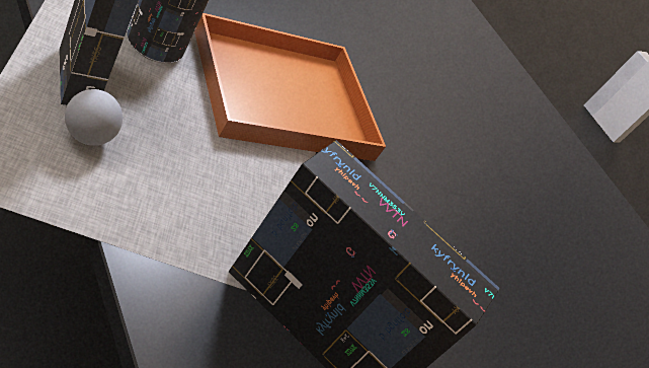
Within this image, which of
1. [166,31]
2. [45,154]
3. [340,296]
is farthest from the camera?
[166,31]

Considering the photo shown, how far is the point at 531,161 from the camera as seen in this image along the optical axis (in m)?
1.155

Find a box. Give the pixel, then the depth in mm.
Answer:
(360,277), 633 mm

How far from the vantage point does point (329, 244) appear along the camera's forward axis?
0.637m

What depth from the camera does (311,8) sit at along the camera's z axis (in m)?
1.143

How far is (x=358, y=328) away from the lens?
2.163ft

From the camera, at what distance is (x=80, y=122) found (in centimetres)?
70.2

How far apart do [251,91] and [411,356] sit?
426mm

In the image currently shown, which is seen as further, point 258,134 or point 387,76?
point 387,76

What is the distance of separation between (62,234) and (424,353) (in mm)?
963

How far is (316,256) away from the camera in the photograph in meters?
0.651

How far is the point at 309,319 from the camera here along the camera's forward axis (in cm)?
68.8

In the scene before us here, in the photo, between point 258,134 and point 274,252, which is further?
point 258,134

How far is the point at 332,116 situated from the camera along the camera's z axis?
97.4 cm

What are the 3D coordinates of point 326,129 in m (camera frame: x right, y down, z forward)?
(0.002, -0.071, 0.949)

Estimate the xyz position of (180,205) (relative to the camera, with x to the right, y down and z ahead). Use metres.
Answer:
(-0.149, 0.022, 0.748)

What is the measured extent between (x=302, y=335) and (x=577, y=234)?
54.9 centimetres

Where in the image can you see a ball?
(93, 117)

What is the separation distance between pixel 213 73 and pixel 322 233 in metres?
0.331

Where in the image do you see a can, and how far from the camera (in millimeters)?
(169, 8), 821 millimeters
